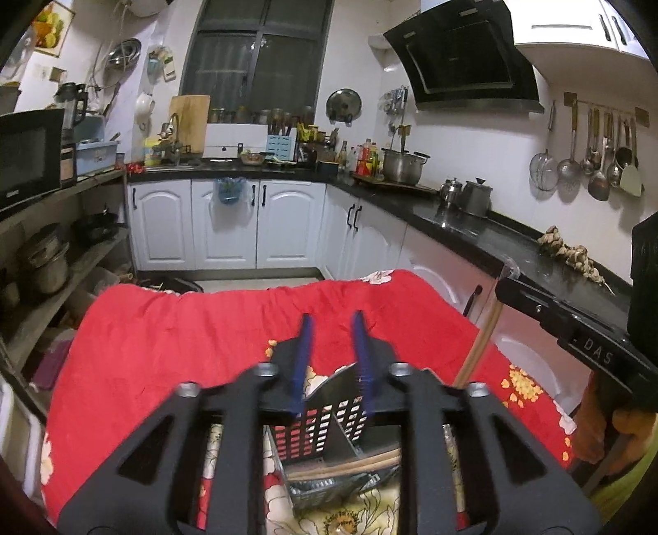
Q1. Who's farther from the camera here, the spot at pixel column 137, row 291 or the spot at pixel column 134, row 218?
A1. spot at pixel column 134, row 218

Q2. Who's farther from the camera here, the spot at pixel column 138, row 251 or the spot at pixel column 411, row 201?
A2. spot at pixel column 138, row 251

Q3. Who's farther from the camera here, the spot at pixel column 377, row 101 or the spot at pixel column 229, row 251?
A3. spot at pixel column 377, row 101

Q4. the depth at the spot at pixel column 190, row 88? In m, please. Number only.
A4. 1.48

